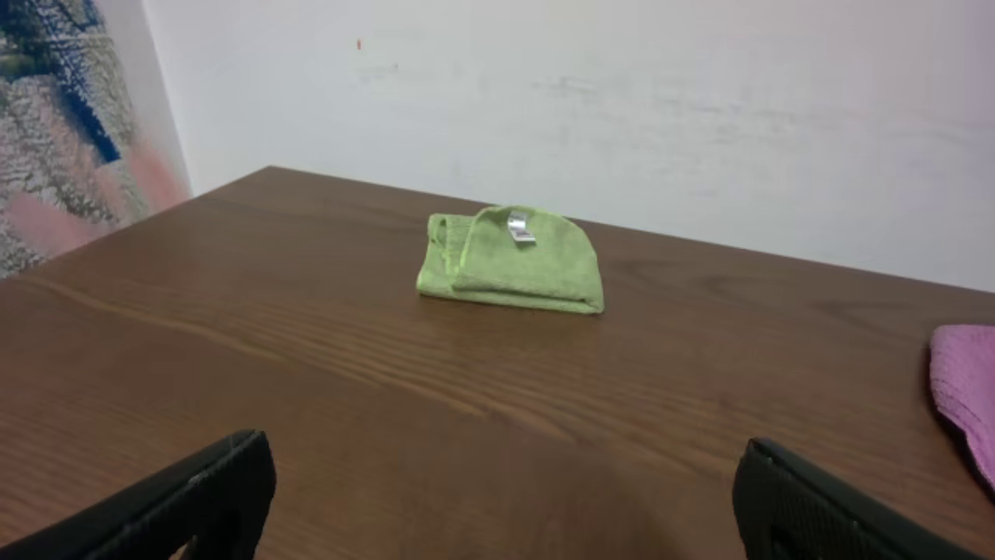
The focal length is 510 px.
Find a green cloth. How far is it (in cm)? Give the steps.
Location: (485, 269)
Endpoints: (428, 247), (595, 264)
Apparent size = √((595 - 428)² + (264 - 247)²) = 168 px
Actual size ≈ 15.9 cm
Distance from the camera = focal length × actual size / apparent size = 510 × 15.9 / 168 = 48.3 cm
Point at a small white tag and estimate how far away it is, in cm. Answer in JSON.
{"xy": [516, 218], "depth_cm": 49.9}
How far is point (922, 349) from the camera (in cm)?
43.4
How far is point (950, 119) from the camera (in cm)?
50.2
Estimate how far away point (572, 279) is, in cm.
46.3
